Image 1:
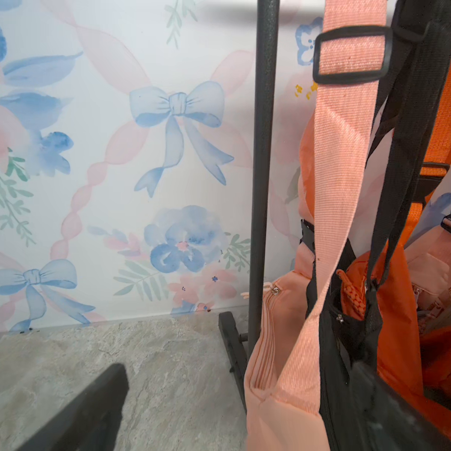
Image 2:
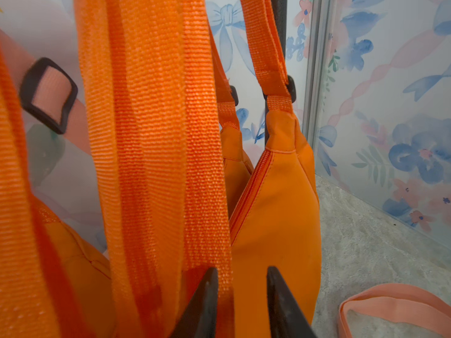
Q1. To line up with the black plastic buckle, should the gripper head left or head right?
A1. Left.

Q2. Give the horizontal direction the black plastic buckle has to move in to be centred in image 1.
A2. Left.

